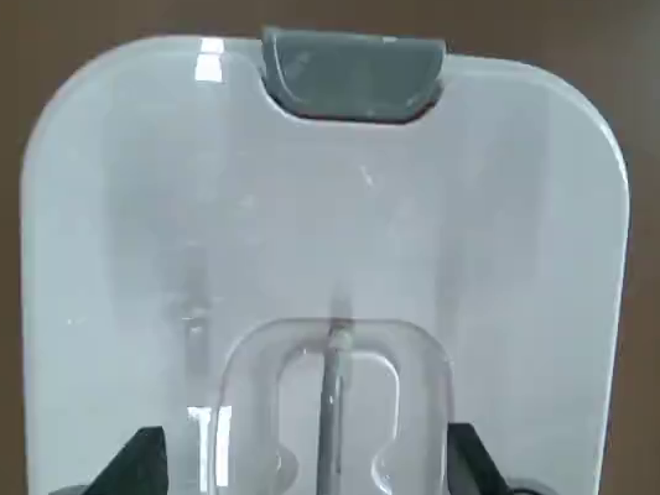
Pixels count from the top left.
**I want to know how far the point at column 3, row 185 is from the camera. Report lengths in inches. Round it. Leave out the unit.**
12

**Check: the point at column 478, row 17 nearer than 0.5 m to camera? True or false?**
true

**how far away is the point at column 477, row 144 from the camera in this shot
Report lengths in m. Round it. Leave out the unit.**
0.17

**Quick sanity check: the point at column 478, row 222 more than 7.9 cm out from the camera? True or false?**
true

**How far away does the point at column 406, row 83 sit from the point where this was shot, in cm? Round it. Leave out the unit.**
17

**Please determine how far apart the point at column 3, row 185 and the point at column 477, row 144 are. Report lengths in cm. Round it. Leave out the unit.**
30

